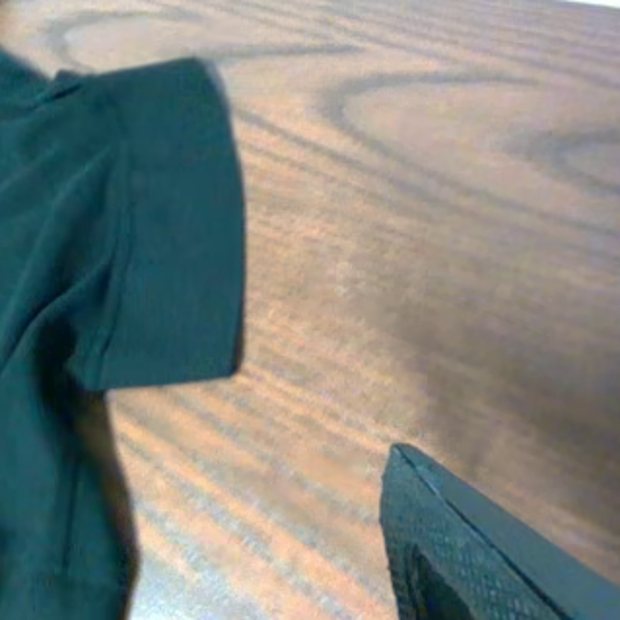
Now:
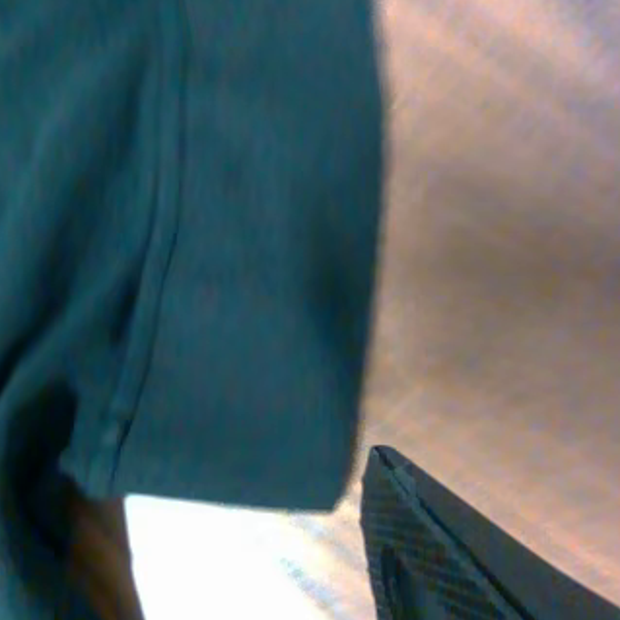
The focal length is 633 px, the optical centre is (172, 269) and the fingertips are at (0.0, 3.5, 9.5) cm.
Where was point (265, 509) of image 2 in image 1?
[191, 383]
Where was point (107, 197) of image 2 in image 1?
[92, 230]
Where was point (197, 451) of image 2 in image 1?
[149, 354]
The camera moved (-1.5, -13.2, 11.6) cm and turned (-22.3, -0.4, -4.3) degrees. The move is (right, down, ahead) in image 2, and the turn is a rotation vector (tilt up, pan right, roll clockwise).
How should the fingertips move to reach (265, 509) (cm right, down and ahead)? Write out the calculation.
Match in image 1: (191, 383)
Lens distortion: small
Corrected for the turn = (191, 383) rotated by (22.3, 0.4, 4.3) degrees = (196, 135)
Parallax in y = 135 − 509 = -374 px
Pixels from centre = 135 − 269 = -134 px
Depth = (focal length × move down − pixels from centre × move ahead) / parallax = (633 × (-13.2) − (-134) × 11.6) / (-374) = (-8355.6 − (-1554.4)) / (-374) = -6801.2 / (-374) = 18.2 cm
Right of the camera = (x − centre x) × depth / focal length = (265 − 172) × 18.2 / 633 = 2.7 cm
Down from the camera = (y − centre y) × depth / focal length = (509 − 269) × 18.2 / 633 = 6.9 cm
Offset = (right, down, depth) − fingertips = (2.7, 6.9, 18.2) − (0.0, 3.5, 9.5) = (2.7, 3.4, 8.7) cm
Between the fingers? no
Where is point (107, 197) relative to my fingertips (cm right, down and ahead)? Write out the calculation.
Match in image 1: (92, 230)
Lens distortion: small
Corrected for the turn = (92, 230) rotated by (22.3, 0.4, 4.3) degrees = (101, -44)
Parallax in y = -44 − 197 = -241 px
Pixels from centre = -44 − 269 = -313 px
Depth = (focal length × move down − pixels from centre × move ahead) / parallax = (633 × (-13.2) − (-313) × 11.6) / (-241) = (-8355.6 − (-3630.8)) / (-241) = -4724.8 / (-241) = 19.6 cm
Right of the camera = (x − centre x) × depth / focal length = (107 − 172) × 19.6 / 633 = -2.0 cm
Down from the camera = (y − centre y) × depth / focal length = (197 − 269) × 19.6 / 633 = -2.2 cm
Offset = (right, down, depth) − fingertips = (-2.0, -2.2, 19.6) − (0.0, 3.5, 9.5) = (-2.0, -5.7, 10.1) cm
Between the fingers? no
